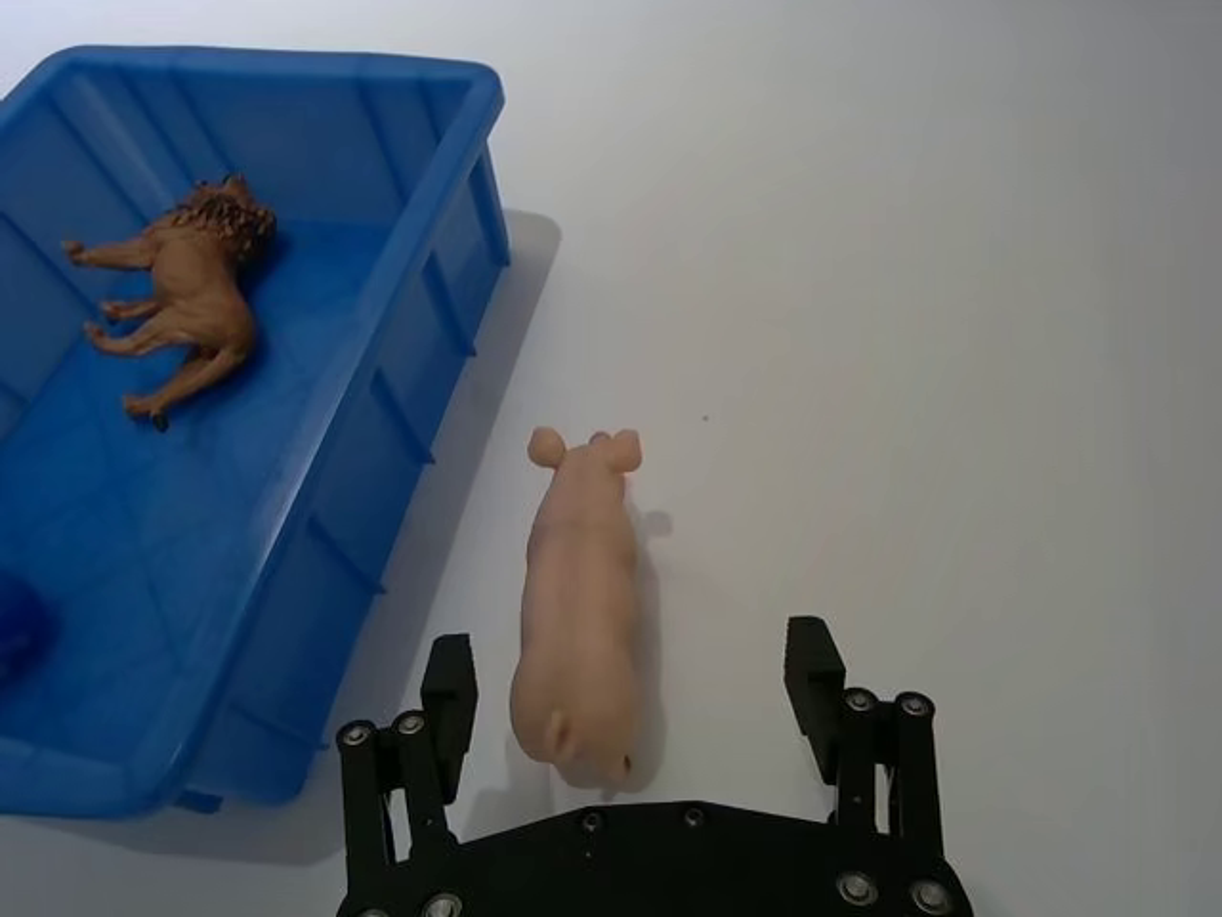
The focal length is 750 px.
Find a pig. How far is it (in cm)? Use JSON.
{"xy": [575, 702], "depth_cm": 16.0}
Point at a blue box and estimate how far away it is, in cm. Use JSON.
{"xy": [205, 558], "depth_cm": 24.0}
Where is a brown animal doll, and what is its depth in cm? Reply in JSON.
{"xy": [197, 249], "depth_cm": 27.4}
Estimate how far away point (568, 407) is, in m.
0.263
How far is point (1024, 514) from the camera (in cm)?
22.9
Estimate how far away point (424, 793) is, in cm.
13.5
